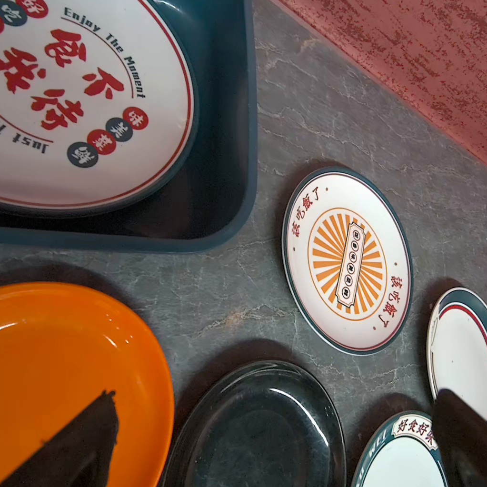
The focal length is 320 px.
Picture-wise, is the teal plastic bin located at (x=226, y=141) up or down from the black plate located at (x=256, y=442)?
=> Up
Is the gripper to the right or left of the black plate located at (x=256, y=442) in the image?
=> Right
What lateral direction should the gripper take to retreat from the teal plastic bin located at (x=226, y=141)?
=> Right
